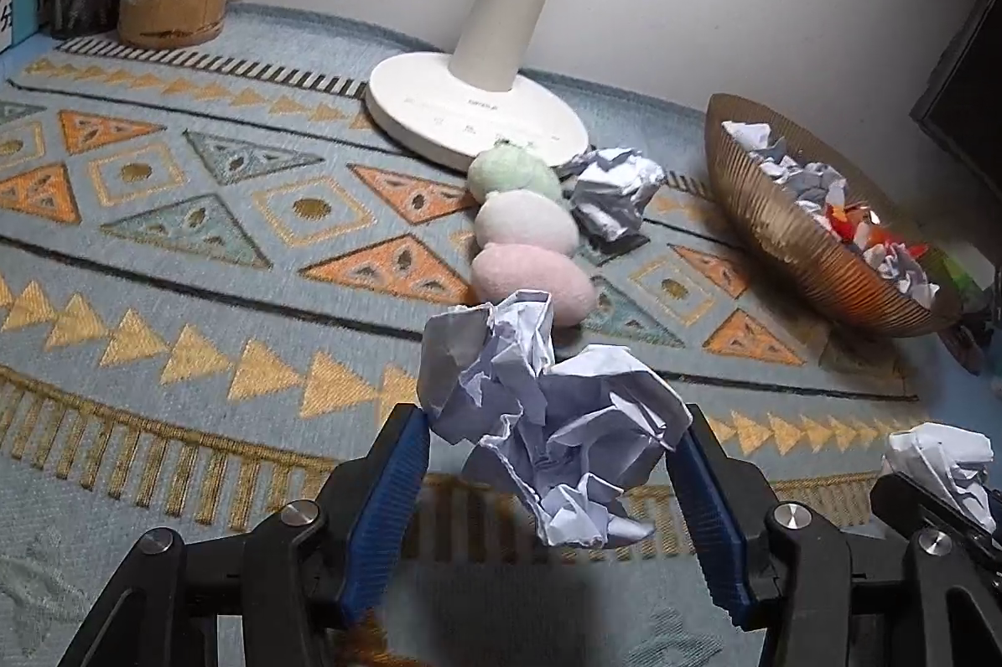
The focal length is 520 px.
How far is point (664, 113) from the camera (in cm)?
45.4
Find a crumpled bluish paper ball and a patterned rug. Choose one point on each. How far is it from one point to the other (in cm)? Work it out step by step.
Crumpled bluish paper ball: at (548, 417), depth: about 11.0 cm
Patterned rug: at (128, 242), depth: about 16.5 cm
Difference in the image plane: about 18.2 cm
Depth difference = 16.5 - 11.0 = 5.5 cm
Straight-line distance = sqrt(difference in the image plane^2 + depth difference^2) = sqrt(18.2^2 + 5.5^2) = 19.0 cm
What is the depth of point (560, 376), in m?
0.109
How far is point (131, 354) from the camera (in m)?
0.136
